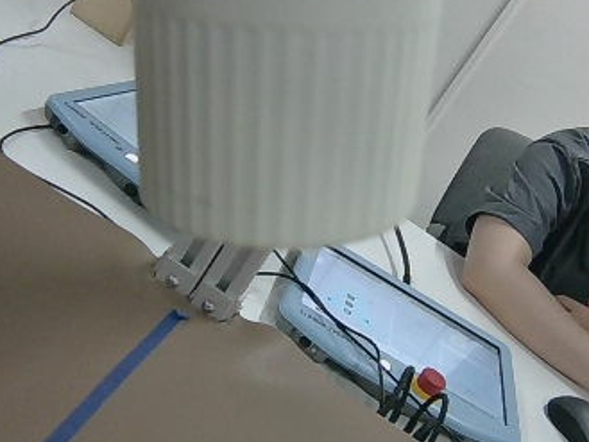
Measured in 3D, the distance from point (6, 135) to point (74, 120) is 7.4 centimeters.
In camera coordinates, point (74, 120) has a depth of 93.2 centimeters.
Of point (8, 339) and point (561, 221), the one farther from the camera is point (561, 221).
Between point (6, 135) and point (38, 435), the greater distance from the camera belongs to point (6, 135).
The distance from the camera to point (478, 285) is 118.1 centimeters.
